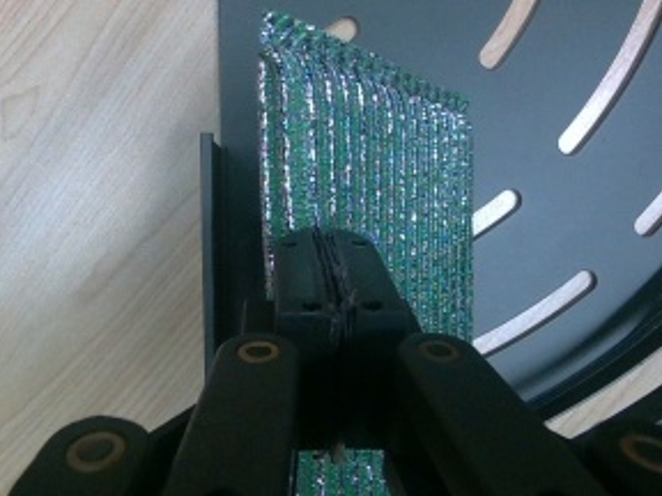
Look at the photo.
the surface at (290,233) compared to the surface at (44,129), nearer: surface at (290,233)
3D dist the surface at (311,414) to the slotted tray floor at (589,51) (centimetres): 16.1
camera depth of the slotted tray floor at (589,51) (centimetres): 17.9
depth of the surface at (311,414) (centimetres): 8.4
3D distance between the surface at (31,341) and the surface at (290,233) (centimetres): 11.6
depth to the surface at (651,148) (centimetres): 18.5
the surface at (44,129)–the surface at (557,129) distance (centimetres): 17.7
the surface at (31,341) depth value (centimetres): 17.0
